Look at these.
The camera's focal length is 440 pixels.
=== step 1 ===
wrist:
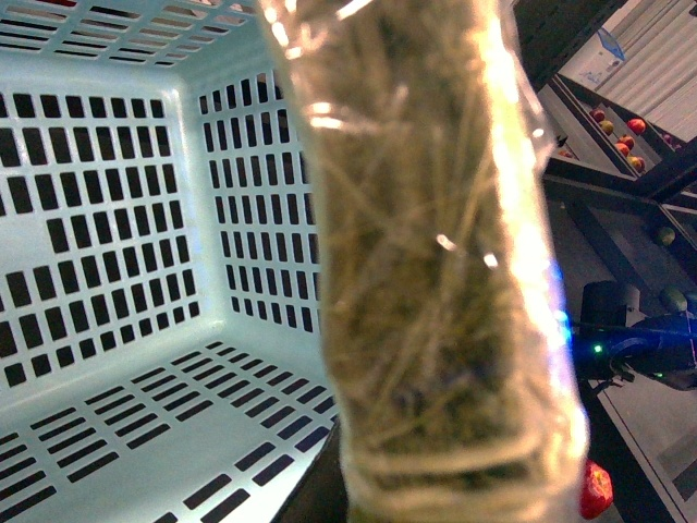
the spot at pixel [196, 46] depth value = 10.4 inches
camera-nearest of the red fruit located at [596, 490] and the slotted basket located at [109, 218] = The slotted basket
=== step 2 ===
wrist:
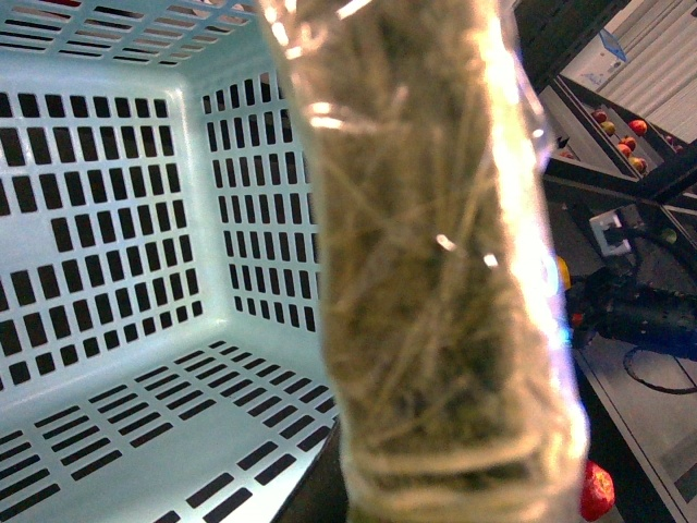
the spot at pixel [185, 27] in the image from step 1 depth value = 11.0 inches
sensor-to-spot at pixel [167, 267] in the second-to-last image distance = 12.5 inches
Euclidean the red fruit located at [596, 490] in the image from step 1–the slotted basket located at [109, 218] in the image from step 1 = 28.0 inches
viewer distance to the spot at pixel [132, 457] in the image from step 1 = 9.0 inches
